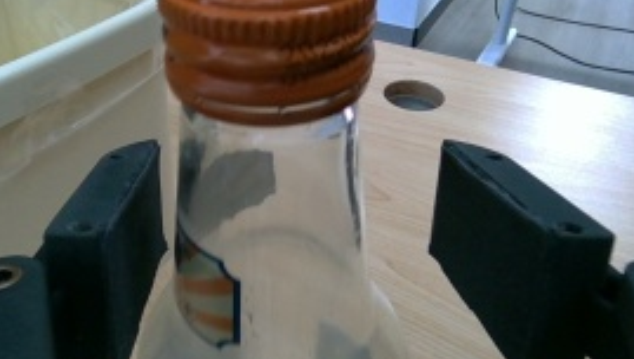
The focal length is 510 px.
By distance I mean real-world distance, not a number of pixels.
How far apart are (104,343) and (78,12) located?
23.2 cm

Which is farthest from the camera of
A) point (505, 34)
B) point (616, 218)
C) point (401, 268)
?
point (505, 34)

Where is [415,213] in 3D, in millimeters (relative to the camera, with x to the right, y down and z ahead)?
(60, 21, 331)

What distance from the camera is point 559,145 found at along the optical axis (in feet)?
1.30

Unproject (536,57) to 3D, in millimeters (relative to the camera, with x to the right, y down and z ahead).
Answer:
(754, -426, 1863)

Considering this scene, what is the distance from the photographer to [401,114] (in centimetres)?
41.6

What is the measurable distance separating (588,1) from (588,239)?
2561 mm

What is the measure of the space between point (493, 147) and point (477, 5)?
6.761ft

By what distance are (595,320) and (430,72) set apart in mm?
418

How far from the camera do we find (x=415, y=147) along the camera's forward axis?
38.4 cm

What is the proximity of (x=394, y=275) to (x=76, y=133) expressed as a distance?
0.604 feet

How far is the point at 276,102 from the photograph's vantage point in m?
0.07

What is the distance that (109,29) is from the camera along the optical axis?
181 millimetres

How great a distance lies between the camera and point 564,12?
2.16 meters

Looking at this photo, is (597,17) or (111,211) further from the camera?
(597,17)

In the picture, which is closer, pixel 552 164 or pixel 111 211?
pixel 111 211

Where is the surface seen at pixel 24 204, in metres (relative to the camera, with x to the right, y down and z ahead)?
(-0.110, 0.010, 0.181)

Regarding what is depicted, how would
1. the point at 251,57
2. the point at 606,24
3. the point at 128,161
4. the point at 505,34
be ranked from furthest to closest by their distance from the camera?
the point at 606,24
the point at 505,34
the point at 128,161
the point at 251,57

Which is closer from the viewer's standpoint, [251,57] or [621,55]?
[251,57]

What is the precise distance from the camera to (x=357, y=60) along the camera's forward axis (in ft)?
0.22

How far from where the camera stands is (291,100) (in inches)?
2.58

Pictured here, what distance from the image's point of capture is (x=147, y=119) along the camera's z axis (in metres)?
0.22
